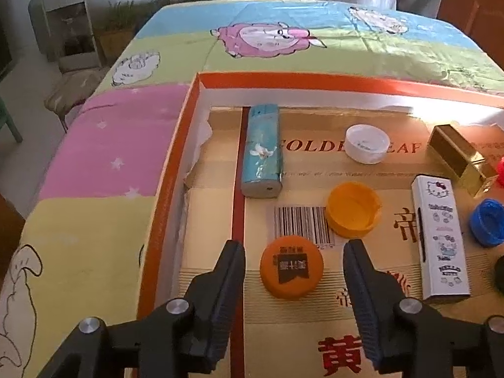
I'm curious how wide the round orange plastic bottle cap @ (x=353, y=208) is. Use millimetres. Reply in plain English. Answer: Around 30 mm, I'd say.
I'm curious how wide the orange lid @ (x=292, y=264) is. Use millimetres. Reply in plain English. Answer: Around 29 mm, I'd say.
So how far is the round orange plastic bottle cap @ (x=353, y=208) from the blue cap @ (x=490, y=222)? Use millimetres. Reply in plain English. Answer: That's roughly 96 mm.
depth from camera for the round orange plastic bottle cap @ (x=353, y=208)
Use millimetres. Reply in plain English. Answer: It's 160 mm away.
